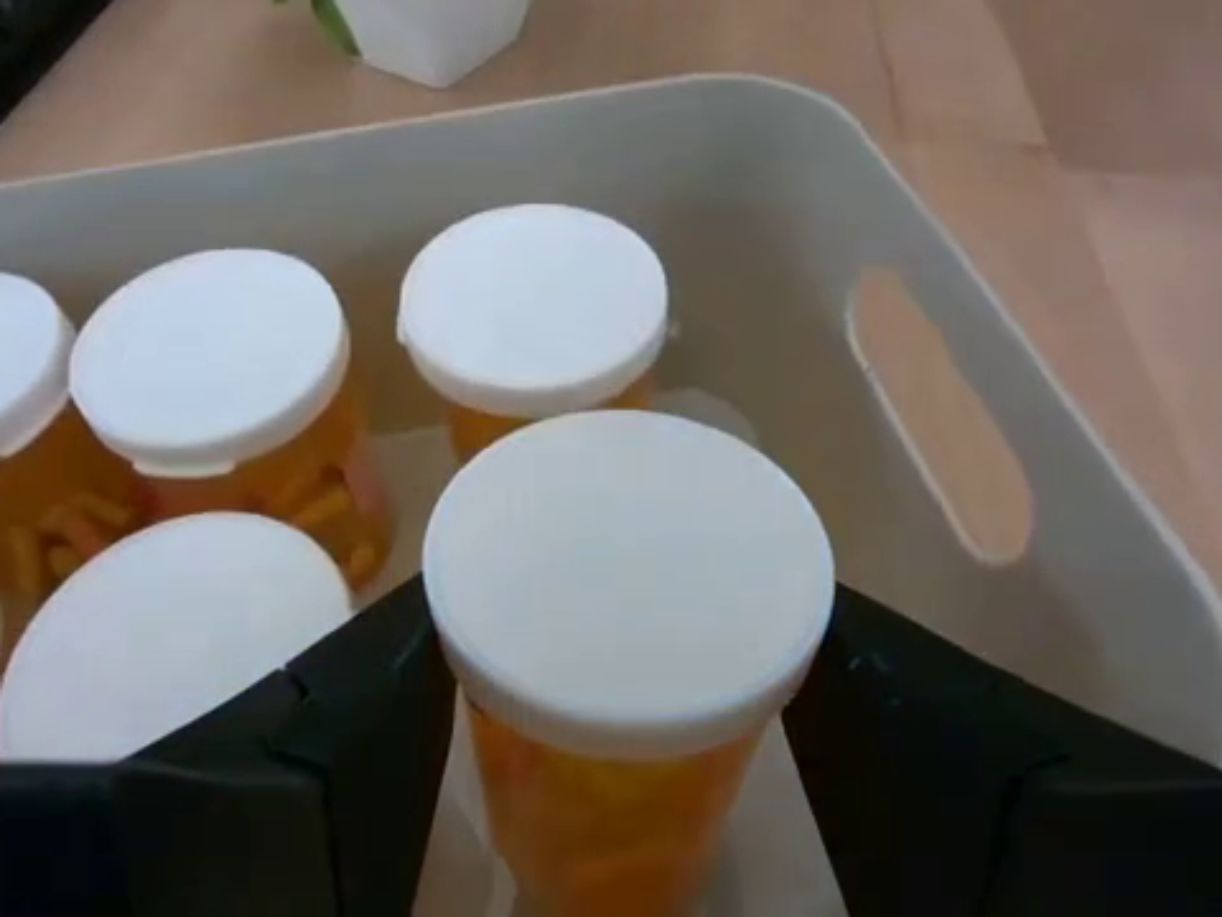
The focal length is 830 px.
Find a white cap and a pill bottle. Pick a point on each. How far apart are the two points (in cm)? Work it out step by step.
White cap: pixel (627, 564), depth ≈ 9.1 cm
Pill bottle: pixel (215, 396), depth ≈ 13.9 cm
Difference across the image ≈ 6.9 cm
Depth difference = 13.9 − 9.1 = 4.8 cm
Distance = √(difference across the image² + depth difference²) = √(6.9² + 4.8²) = 8.4 cm
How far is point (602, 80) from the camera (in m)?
0.307
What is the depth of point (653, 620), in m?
0.086
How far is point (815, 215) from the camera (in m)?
0.154
